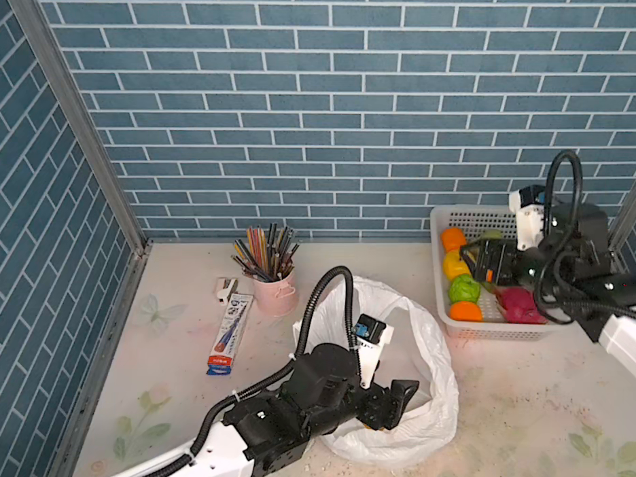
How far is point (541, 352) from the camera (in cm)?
103.1
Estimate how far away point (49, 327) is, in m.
0.916
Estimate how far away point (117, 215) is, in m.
1.180
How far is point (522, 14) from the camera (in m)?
0.865
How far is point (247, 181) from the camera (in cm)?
113.7
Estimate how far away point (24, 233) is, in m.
0.846
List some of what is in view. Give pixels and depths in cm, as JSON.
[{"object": "coloured pencils bundle", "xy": [257, 251], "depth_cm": 103.0}]
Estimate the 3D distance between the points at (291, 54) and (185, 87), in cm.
22.0
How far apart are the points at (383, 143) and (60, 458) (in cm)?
88.2
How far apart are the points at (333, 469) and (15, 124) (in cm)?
79.2
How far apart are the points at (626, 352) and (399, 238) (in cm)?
78.7
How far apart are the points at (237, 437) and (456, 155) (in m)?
0.786
